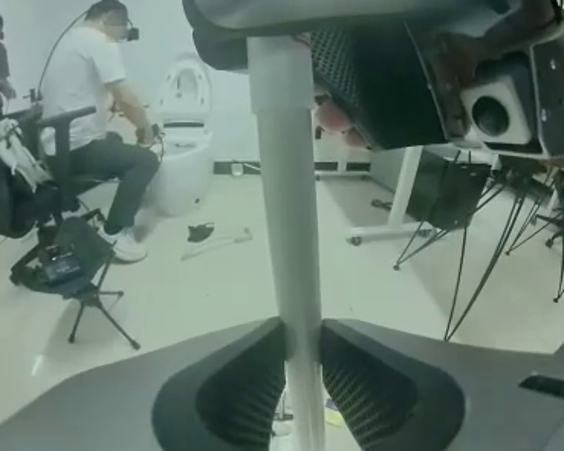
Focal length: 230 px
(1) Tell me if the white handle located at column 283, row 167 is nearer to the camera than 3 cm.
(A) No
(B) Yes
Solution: A
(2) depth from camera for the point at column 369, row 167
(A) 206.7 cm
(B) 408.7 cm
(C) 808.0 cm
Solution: A
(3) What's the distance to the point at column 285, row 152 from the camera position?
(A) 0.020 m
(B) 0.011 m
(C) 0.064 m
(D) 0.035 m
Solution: C
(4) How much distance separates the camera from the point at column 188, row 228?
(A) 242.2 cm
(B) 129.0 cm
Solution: B
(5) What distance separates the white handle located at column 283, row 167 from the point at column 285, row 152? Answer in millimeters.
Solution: 4 mm
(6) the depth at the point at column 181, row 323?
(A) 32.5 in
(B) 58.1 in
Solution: A
